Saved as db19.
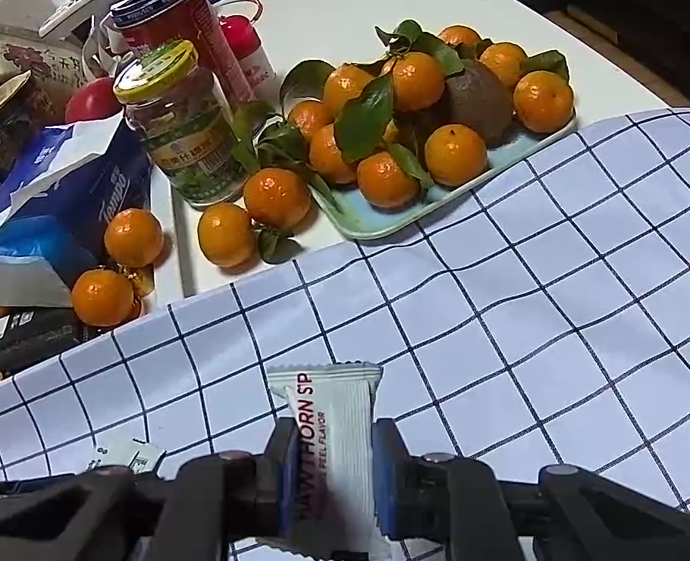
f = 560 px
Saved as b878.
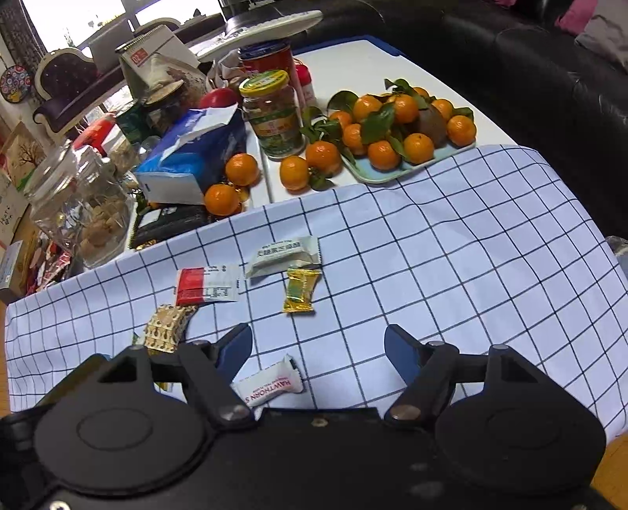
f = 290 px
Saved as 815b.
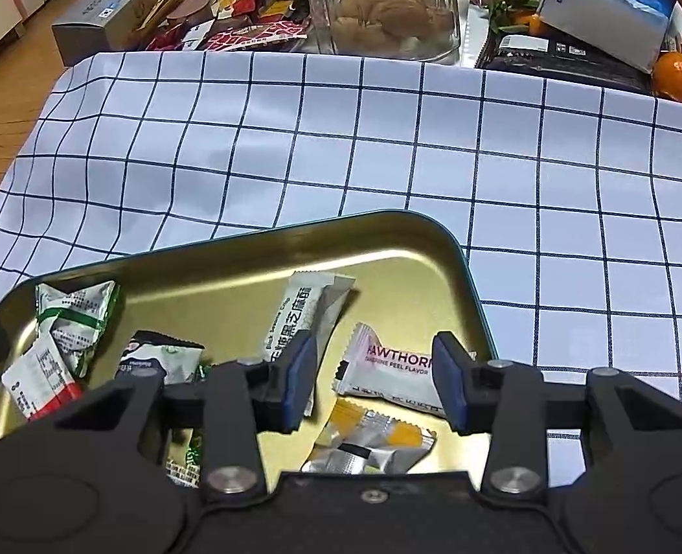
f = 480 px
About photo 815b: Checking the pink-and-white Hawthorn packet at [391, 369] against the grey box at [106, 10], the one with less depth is the pink-and-white Hawthorn packet.
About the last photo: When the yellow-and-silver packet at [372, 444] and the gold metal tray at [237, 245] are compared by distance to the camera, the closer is the yellow-and-silver packet.
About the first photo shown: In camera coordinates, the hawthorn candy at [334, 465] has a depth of five inches.
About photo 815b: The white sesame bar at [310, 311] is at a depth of ten inches.
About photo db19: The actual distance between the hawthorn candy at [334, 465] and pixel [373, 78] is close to eleven inches.
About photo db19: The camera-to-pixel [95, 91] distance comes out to nineteen inches.
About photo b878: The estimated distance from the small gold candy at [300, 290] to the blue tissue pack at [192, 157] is eight inches.
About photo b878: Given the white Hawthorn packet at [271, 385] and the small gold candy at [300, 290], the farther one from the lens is the small gold candy.
